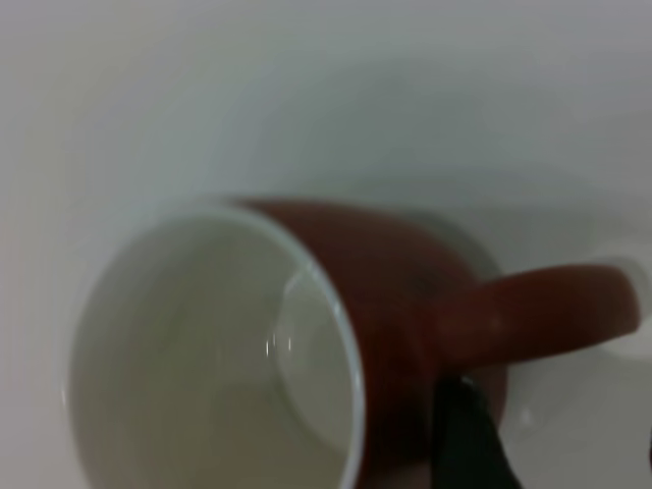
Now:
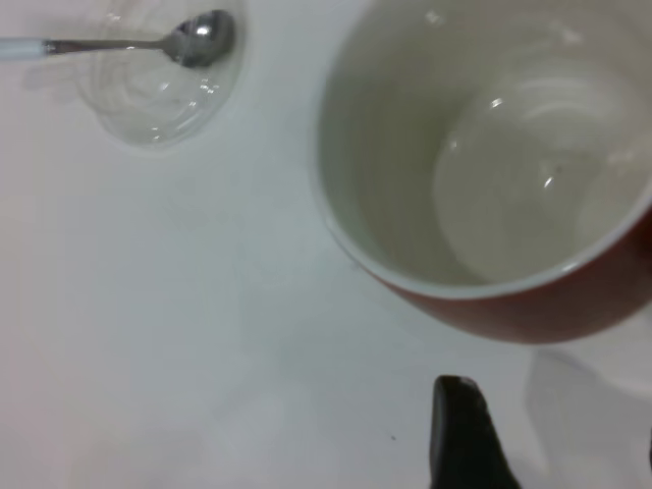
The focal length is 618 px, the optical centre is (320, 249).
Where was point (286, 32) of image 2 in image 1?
out of view
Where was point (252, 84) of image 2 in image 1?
out of view
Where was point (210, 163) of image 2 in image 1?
out of view
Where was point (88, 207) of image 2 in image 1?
out of view
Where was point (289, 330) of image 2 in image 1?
out of view
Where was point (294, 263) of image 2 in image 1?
out of view
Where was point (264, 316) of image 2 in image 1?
out of view
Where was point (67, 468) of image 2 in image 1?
out of view
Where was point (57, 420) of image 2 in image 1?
out of view
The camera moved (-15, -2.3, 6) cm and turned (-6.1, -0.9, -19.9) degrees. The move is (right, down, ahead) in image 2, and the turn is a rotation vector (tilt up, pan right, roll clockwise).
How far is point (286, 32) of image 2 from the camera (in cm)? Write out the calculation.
In image 1: out of view, so can't triangulate
Depth ≈ 21.9 cm
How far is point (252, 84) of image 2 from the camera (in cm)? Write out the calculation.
In image 1: out of view, so can't triangulate
Depth ≈ 22.6 cm
